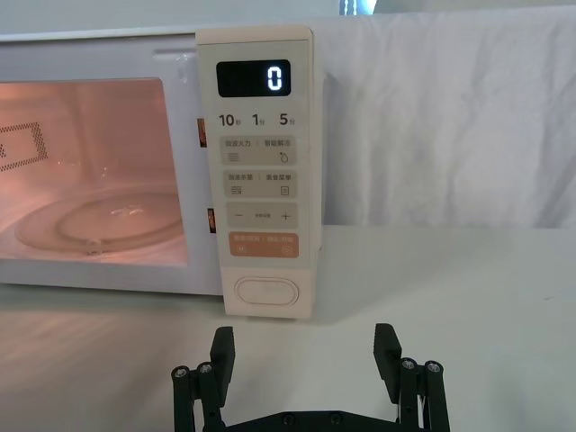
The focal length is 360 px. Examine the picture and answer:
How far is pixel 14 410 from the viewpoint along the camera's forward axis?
0.839 feet

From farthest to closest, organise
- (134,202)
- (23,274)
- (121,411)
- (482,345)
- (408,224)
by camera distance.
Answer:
(408,224), (134,202), (23,274), (482,345), (121,411)

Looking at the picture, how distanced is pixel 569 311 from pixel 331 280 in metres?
0.236

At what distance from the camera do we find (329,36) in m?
0.534

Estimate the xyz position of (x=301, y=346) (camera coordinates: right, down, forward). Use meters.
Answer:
(0.013, 0.112, 0.310)

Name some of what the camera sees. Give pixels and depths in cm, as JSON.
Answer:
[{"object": "button", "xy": [266, 292], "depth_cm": 31.5}]

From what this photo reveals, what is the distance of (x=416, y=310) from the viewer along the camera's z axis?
35.3 centimetres

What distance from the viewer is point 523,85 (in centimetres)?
52.6

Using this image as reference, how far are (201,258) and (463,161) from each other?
0.469 m

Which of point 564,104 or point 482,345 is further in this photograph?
point 564,104

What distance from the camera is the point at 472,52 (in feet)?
1.699

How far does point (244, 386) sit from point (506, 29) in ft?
1.895

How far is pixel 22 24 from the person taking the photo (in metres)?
0.824

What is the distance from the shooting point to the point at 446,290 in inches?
15.08

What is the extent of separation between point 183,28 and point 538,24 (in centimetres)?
51.4

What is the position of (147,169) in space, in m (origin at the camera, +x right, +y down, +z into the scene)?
(-0.239, -0.083, 0.603)

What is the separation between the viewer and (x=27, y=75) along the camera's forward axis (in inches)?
10.46

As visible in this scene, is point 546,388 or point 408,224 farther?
point 408,224
